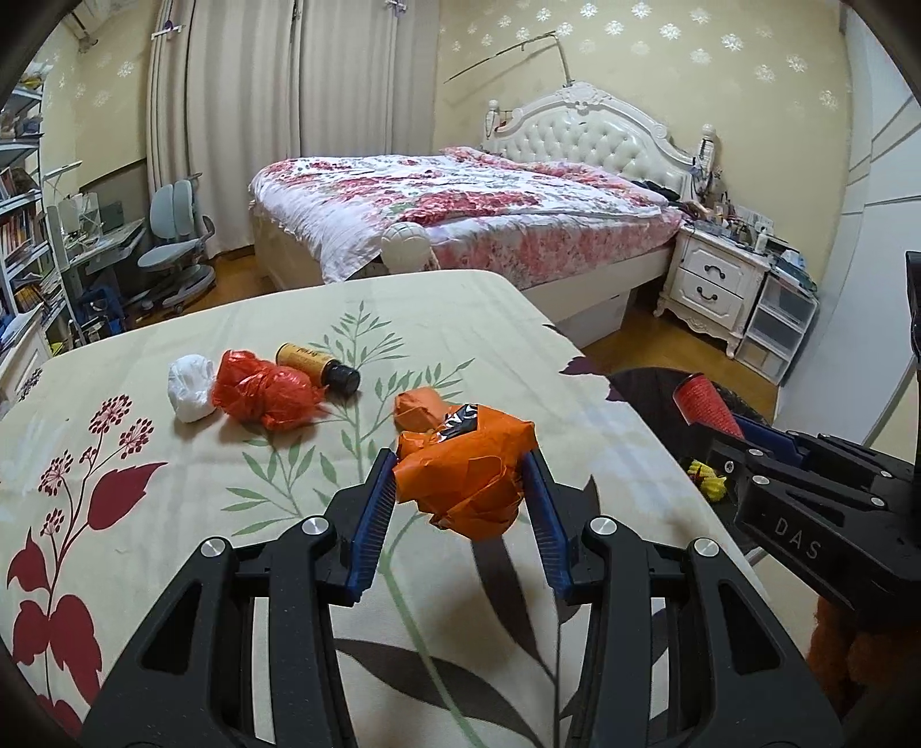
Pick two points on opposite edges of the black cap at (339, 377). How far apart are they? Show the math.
Physical size ≈ 2.7 cm
Edge pixels: (324, 371), (359, 386)
Size in the image = sqrt((359 - 324)^2 + (386 - 371)^2) = 38 px
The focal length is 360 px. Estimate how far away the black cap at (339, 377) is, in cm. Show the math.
Distance from the camera = focal length * physical size / size in the image = 360 * 2.7 / 38 = 25.6 cm
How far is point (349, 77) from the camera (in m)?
2.01
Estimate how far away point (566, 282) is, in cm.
105.0
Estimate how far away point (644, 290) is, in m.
1.86
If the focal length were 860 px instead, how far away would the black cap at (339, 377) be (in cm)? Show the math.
Distance from the camera = focal length * physical size / size in the image = 860 * 2.7 / 38 = 61.1 cm
